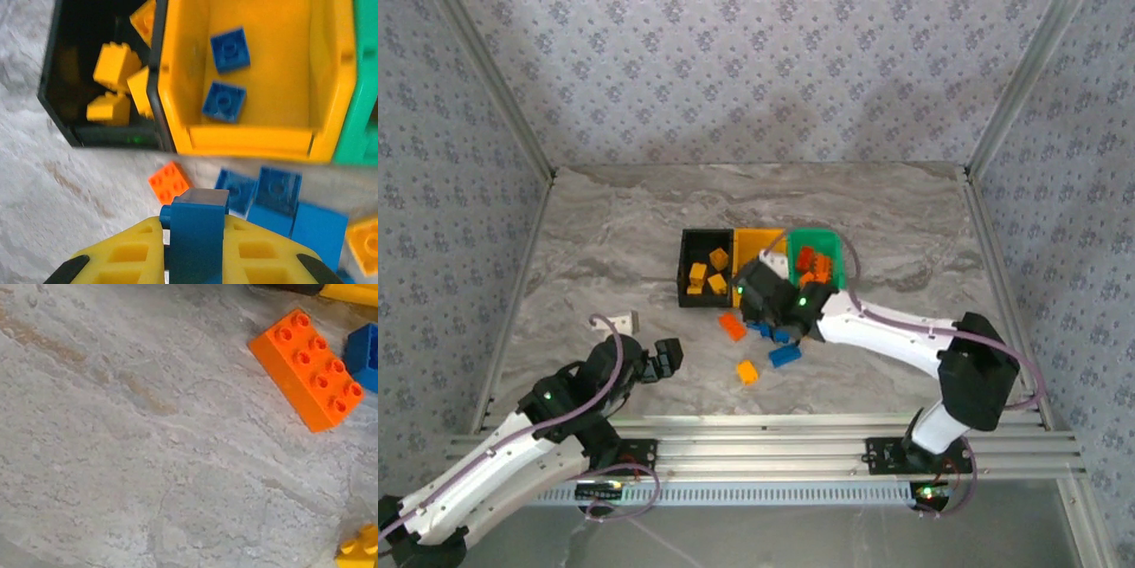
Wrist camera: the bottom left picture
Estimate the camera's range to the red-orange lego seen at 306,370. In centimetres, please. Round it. Looks like 26 cm.
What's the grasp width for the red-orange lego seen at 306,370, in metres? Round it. The red-orange lego seen at 306,370: about 0.04 m.
